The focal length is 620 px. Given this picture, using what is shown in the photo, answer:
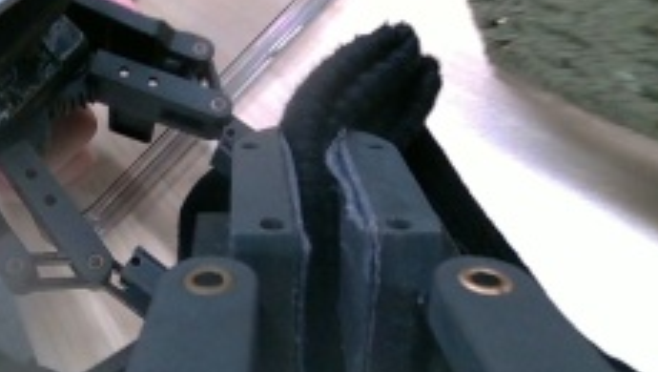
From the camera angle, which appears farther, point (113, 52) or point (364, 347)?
point (113, 52)

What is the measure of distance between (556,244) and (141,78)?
0.14 meters

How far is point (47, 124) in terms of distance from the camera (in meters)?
0.19

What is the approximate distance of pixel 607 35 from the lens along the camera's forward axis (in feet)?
0.54

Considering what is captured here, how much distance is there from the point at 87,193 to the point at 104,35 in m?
0.10

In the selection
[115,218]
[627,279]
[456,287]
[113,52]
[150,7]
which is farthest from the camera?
[150,7]

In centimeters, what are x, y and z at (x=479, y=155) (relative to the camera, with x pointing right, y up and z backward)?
(4.8, 1.0, -20.7)

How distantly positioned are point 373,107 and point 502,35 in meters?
0.11

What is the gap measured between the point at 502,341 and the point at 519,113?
15.7 centimetres

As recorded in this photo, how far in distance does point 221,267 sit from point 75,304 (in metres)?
0.21

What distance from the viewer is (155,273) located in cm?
17.9

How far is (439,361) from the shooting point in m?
0.08

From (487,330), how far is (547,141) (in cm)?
14.6

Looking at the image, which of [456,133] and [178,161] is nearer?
[456,133]

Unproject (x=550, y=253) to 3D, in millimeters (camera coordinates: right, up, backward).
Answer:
(61, -18, -182)

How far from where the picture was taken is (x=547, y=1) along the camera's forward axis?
0.17 meters

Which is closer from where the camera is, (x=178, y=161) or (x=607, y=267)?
(x=607, y=267)

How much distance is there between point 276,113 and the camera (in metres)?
0.26

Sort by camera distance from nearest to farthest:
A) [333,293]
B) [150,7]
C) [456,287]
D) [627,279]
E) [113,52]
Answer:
[456,287], [333,293], [627,279], [113,52], [150,7]

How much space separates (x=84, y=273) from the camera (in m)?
0.17

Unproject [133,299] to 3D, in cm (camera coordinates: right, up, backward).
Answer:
(-5.8, -3.3, -18.0)

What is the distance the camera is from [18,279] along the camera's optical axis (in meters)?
0.17

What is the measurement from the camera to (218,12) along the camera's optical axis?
12.27 inches
